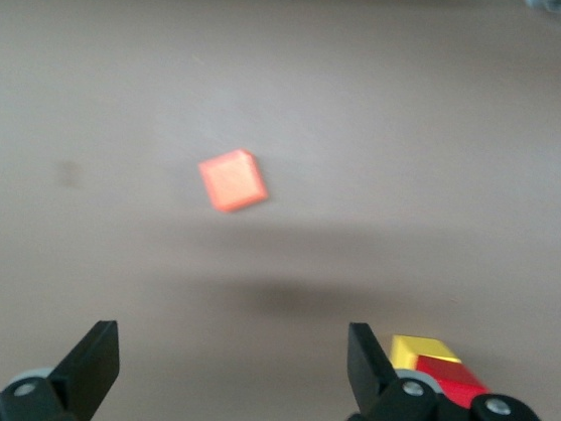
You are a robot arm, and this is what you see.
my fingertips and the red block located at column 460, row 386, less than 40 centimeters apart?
yes
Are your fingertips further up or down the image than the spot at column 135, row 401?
up
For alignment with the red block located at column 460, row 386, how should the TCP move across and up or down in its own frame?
18.4 centimeters right / 12.6 centimeters down
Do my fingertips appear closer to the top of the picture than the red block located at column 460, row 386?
yes
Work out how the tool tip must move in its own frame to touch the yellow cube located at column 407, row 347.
16.5 centimeters right / 13.0 centimeters down / 23.1 centimeters forward
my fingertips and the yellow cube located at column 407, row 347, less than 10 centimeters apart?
no
